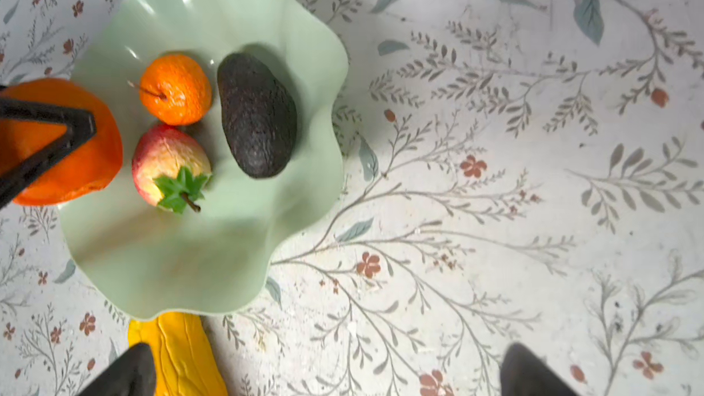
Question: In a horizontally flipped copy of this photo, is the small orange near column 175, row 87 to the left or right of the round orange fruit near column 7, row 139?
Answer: left

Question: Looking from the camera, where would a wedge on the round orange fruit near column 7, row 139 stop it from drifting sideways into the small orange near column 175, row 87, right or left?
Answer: right

